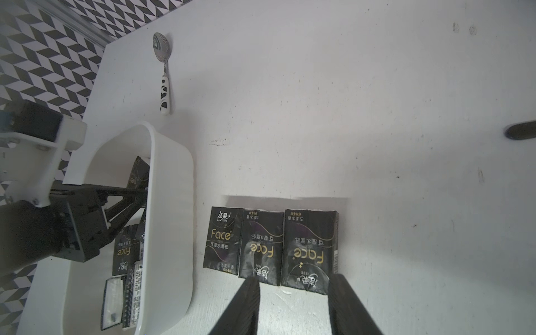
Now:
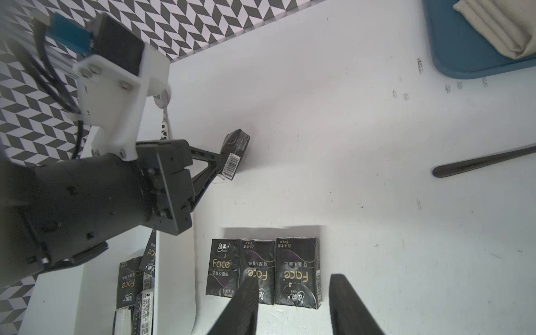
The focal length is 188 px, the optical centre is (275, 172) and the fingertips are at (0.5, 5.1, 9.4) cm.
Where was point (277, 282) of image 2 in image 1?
[285, 261]
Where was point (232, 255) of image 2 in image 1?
[233, 226]
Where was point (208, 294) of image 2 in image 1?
[205, 267]
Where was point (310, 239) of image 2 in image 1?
[328, 213]
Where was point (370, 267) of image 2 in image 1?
[404, 252]
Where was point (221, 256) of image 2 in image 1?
[221, 227]
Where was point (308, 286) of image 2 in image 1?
[322, 268]
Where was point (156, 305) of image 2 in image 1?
[144, 281]
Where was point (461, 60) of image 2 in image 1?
out of view
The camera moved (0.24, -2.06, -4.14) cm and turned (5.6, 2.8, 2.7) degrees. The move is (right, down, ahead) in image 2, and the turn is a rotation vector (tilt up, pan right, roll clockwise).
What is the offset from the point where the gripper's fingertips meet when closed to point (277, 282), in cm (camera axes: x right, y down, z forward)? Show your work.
Match in image 1: (285, 261)
Lens distortion: small
With the camera's turn undone = (285, 261) rotated by (-5.6, -2.8, -2.7) degrees = (281, 284)
Shift in x = 281 - 277 = 4 px, too small to triangulate
Depth ≈ 19.5 cm
Right of the camera ≈ 0.2 cm
Down from the camera ≈ 10.6 cm
Offset = (right, down, depth) - fingertips = (0.2, 10.6, 19.5) - (0.5, 5.1, 9.4) = (-0.3, 5.5, 10.1) cm
Between the fingers? no
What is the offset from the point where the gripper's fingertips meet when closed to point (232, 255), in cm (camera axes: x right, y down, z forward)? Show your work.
Match in image 1: (233, 226)
Lens distortion: small
With the camera's turn undone = (233, 226) rotated by (-5.6, -2.8, -2.7) degrees = (225, 250)
Shift in x = 225 - 232 = -7 px, too small to triangulate
Depth ≈ 22.3 cm
Right of the camera ≈ -5.2 cm
Down from the camera ≈ 9.2 cm
Offset = (right, down, depth) - fingertips = (-5.2, 9.2, 22.3) - (0.5, 5.1, 9.4) = (-5.7, 4.1, 12.9) cm
Between the fingers? no
